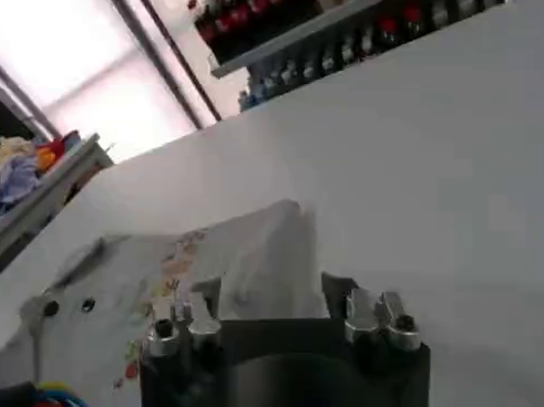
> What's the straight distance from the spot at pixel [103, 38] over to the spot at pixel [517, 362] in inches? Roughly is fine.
99
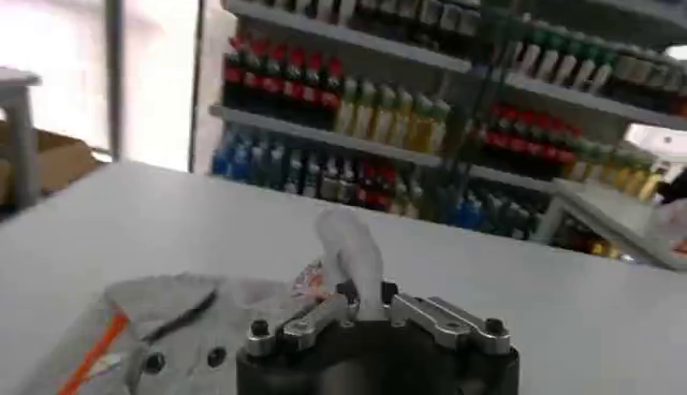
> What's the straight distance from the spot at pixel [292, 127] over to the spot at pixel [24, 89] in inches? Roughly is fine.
29
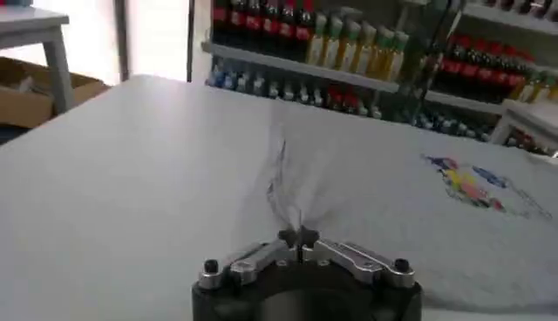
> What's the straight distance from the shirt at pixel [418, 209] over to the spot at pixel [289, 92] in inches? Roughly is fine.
43
